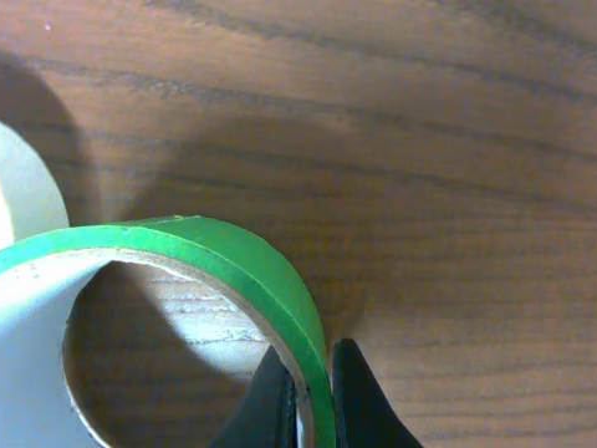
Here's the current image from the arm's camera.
(1) Camera distance of the spot at (x=379, y=248)? Report lengths in inches. Digits only.
Solution: 5.0
(2) Estimate depth: the spot at (x=157, y=304). Report lengths in inches. Digits only.
Solution: 5.2
(3) does the spot at (x=83, y=325) sit closer to the lens than the spot at (x=5, y=232) does
(Y/N)
Solution: N
(4) Let me know the depth of the spot at (x=179, y=133). Report lengths in inches. Digits only.
Solution: 5.1
(5) How far do you reckon the spot at (x=179, y=133) is from the spot at (x=379, y=248)? Report lengths in inches. Digits only.
Solution: 2.9
(6) What distance separates the spot at (x=393, y=212) from the camera? Report lengths in inches. Digits only.
Solution: 5.0
(7) How far into the scene is the spot at (x=56, y=218), counting from the camera? Report lengths in inches. Digits only.
Solution: 5.1
